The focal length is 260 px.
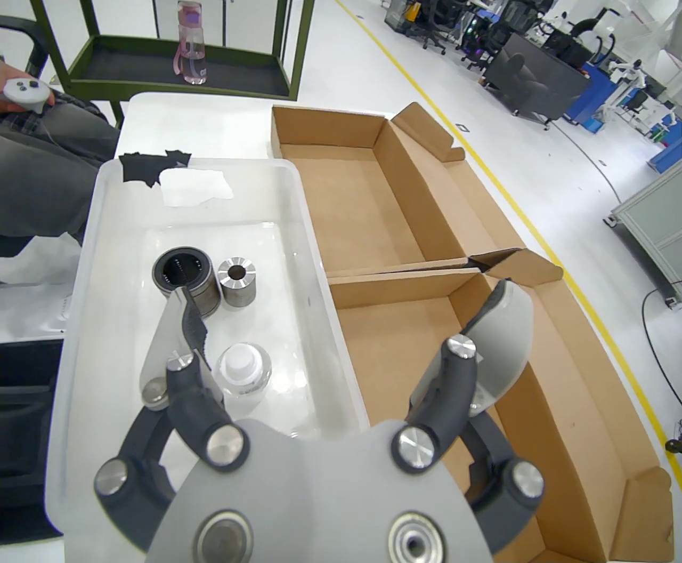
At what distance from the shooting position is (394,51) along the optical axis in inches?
111.18

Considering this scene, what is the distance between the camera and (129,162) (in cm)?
24.9

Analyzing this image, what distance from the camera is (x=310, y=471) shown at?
5.4 cm

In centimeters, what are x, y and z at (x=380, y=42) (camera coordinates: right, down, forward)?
(55.8, -266.2, 285.2)

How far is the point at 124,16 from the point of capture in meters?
1.769

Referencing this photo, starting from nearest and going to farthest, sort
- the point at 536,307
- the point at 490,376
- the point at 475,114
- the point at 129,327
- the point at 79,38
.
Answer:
the point at 490,376
the point at 129,327
the point at 536,307
the point at 79,38
the point at 475,114

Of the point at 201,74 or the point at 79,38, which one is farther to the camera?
the point at 79,38

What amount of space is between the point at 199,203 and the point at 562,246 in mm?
2207

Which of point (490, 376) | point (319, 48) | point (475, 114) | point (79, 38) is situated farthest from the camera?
point (475, 114)

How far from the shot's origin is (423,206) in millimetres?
402

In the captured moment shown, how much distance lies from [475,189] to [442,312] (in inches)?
13.91

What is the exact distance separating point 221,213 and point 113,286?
0.485 ft

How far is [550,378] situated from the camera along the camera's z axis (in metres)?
0.290

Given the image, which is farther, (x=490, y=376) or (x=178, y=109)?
(x=178, y=109)

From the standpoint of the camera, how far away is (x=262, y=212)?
0.355m

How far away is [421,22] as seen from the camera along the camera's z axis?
3.212 metres

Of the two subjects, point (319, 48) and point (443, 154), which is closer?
point (443, 154)

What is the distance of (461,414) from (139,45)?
52.41 inches

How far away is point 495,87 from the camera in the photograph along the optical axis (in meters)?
3.089

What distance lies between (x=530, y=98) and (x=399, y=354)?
3.755m

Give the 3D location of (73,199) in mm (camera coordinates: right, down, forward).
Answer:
(-448, -121, 413)

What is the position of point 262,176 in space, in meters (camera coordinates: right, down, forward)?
(-0.085, -0.112, 0.305)

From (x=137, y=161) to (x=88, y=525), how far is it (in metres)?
0.292
